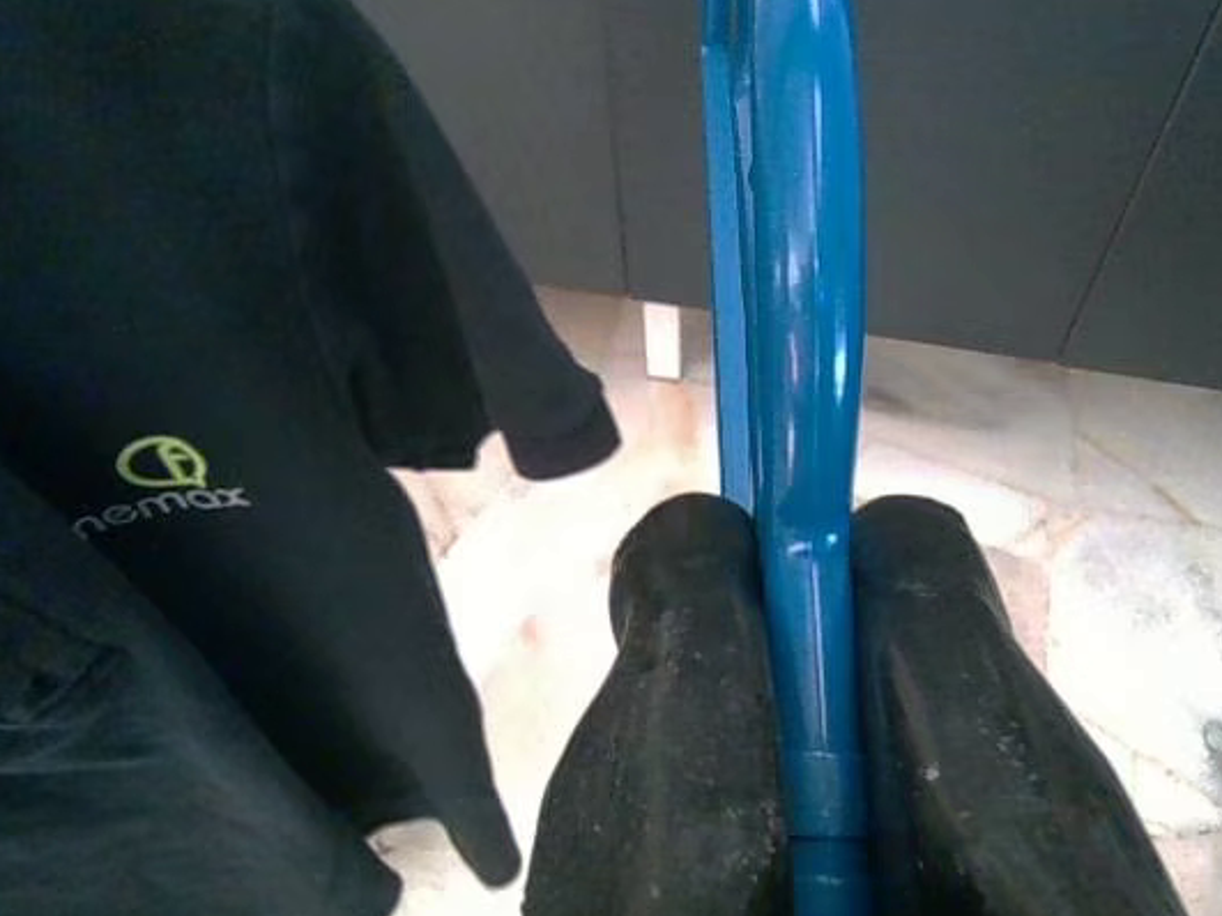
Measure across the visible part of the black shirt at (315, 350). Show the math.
Physical size ≈ 17.9 cm
Edge pixels: (106, 552), (475, 198)
Size in pixels = √((475 - 106)² + (552 - 198)²) = 511 px
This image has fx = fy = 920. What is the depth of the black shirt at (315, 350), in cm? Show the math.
Distance = focal length × physical size / size in pixels = 920 × 17.9 / 511 = 32.2 cm
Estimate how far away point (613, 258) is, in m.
0.782
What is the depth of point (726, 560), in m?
0.083
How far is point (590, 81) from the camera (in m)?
0.633
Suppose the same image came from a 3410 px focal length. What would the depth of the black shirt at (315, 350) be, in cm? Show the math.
Distance = focal length × physical size / size in pixels = 3410 × 17.9 / 511 = 119.5 cm
